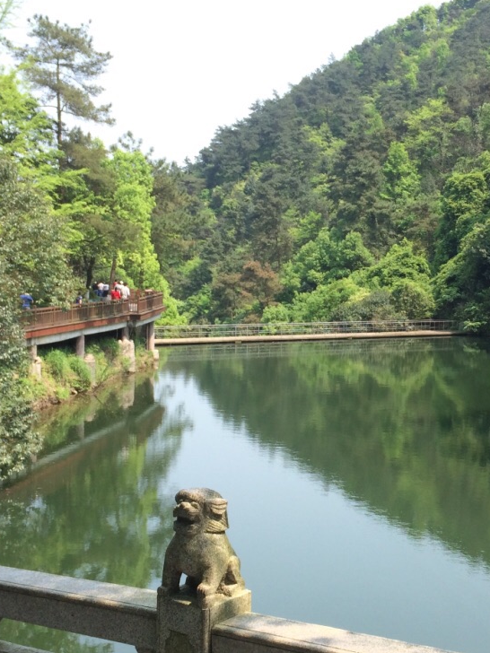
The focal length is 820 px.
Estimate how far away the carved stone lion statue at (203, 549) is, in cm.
264.3
